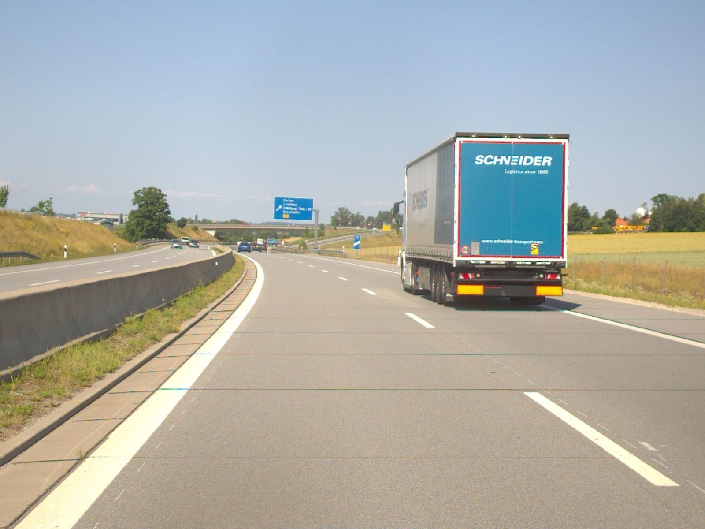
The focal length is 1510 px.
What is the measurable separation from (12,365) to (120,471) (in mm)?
5363

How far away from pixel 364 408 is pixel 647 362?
6514 millimetres

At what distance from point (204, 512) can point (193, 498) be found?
0.45 meters

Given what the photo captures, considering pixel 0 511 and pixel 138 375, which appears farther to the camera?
pixel 138 375

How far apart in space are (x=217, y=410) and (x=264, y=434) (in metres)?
1.77

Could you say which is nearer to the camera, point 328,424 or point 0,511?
point 0,511

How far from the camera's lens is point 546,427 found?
1257 cm

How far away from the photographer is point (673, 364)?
1927 centimetres

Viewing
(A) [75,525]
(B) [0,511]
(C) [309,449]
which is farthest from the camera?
(C) [309,449]

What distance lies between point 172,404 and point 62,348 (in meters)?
4.08

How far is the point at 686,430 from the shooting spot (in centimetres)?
1244

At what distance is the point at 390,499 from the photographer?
8.97 m

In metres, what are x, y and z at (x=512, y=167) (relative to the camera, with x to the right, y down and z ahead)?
(3.43, -2.07, 32.52)

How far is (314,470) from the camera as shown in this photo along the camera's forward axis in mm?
10208

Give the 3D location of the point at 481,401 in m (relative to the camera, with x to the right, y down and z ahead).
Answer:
(1.24, 1.31, 14.52)

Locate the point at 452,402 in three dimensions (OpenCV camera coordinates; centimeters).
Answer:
(95, 131, 1446)

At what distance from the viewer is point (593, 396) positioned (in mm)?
15102

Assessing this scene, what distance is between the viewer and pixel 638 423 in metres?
12.9

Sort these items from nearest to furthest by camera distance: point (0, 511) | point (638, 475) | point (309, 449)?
point (0, 511)
point (638, 475)
point (309, 449)

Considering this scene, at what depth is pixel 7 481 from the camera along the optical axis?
9803 millimetres

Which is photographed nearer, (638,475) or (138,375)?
(638,475)

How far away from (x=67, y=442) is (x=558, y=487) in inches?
165

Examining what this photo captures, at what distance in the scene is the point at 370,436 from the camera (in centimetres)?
1195
